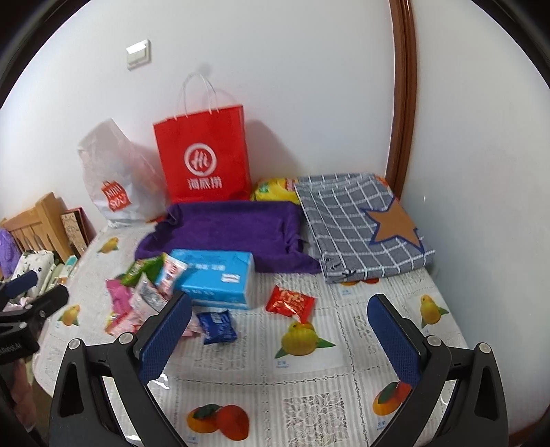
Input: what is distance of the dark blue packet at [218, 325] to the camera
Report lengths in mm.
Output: Around 283 mm.
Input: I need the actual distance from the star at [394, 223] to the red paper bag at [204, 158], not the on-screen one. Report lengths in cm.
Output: 48.2 cm or so.
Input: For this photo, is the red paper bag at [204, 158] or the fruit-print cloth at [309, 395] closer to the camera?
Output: It's the fruit-print cloth.
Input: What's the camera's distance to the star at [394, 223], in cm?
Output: About 44.6 cm.
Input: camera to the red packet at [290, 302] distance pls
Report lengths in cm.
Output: That's 31.5 cm.
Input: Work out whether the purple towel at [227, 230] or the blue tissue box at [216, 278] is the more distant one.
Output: The purple towel is further away.
